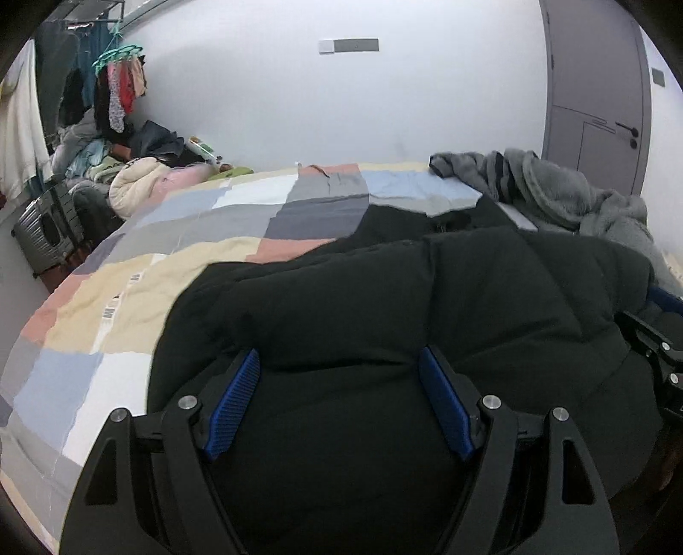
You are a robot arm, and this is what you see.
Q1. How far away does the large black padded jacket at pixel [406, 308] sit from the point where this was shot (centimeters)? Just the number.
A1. 11.6

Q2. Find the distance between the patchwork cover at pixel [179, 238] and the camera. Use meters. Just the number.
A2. 0.426

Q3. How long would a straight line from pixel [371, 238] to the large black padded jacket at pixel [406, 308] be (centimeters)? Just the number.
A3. 17.7

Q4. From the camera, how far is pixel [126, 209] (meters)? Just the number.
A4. 1.071

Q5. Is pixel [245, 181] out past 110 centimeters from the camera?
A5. no

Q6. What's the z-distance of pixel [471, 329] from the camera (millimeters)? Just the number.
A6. 110

